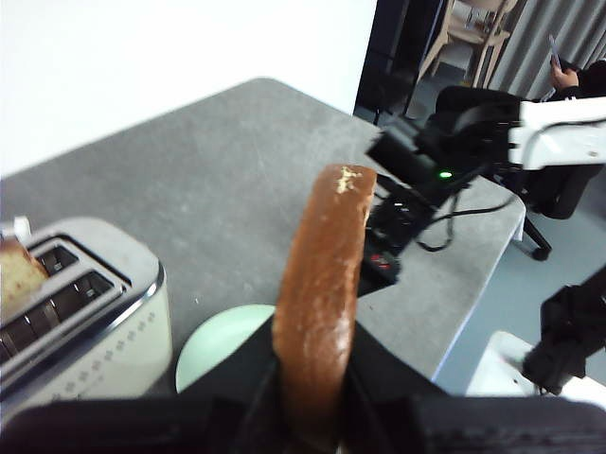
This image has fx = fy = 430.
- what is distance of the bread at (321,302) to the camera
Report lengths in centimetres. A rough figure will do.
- Roughly 8 cm from the viewpoint.
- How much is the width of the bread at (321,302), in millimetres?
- 17 mm wide.
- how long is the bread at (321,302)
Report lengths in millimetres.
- Probably 63 mm.
